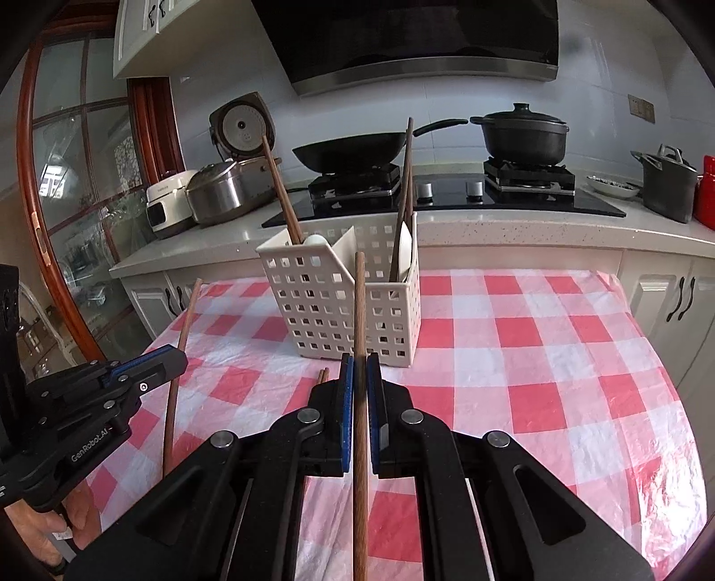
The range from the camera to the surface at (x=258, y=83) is 813 millimetres.
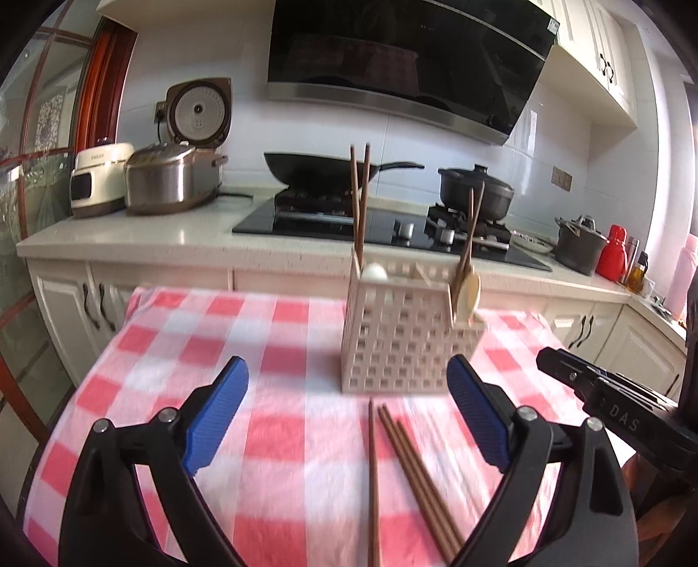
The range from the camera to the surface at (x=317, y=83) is 676 millimetres.
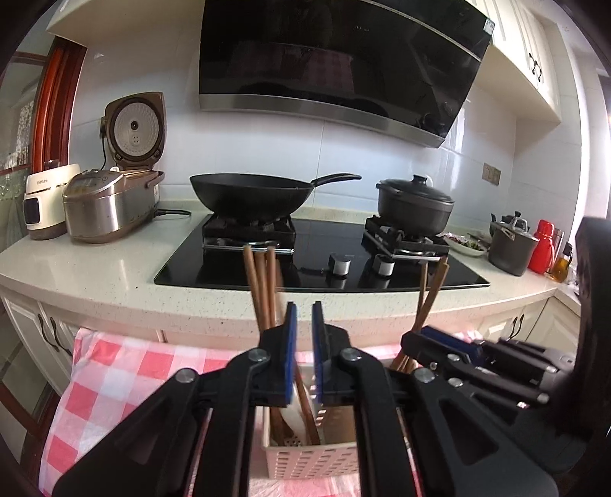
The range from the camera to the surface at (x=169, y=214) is 719 millimetres.
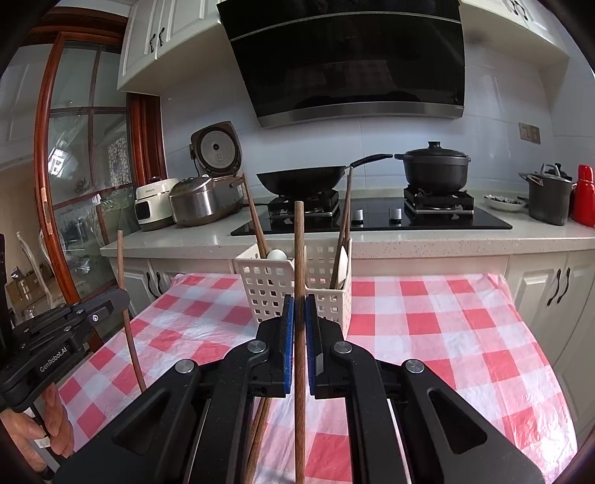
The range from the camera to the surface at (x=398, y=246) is 445 millimetres.
